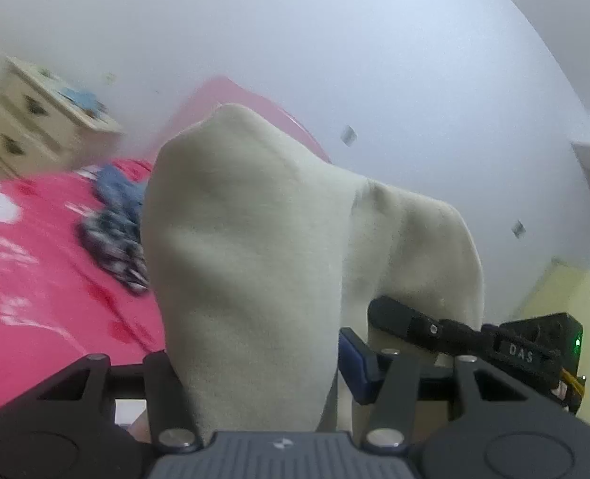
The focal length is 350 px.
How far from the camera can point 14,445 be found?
0.043 meters

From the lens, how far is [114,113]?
4.728 ft

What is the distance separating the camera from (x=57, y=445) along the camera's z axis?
4.8 cm

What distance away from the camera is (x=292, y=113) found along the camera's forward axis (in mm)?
1538

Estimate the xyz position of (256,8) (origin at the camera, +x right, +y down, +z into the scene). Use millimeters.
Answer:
(-169, -1087, 1405)

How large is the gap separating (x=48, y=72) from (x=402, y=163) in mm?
1746

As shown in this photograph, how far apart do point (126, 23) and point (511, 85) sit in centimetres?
205.9

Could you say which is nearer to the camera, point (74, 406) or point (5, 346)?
point (74, 406)

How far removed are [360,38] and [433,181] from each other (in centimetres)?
79.4

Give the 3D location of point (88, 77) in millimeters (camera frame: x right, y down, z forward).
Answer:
(-982, -796, 1369)

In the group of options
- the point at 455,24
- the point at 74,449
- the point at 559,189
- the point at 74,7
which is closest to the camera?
the point at 74,449

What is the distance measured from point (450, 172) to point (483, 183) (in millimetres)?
227

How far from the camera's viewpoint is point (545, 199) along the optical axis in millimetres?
1786

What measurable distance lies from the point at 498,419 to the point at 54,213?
2.427 feet

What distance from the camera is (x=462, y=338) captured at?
160 mm

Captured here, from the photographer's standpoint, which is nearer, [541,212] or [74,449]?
[74,449]

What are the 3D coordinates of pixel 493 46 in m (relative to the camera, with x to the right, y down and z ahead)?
(1.128, -1.100, 1.557)

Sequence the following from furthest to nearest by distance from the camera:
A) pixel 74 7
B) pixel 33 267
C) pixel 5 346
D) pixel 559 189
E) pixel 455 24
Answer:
pixel 559 189 > pixel 455 24 > pixel 74 7 > pixel 33 267 > pixel 5 346

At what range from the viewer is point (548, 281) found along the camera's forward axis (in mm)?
1818

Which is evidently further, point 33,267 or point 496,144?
point 496,144

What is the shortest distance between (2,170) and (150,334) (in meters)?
1.130

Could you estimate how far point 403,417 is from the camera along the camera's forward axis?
66mm

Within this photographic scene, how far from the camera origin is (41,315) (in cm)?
37.7
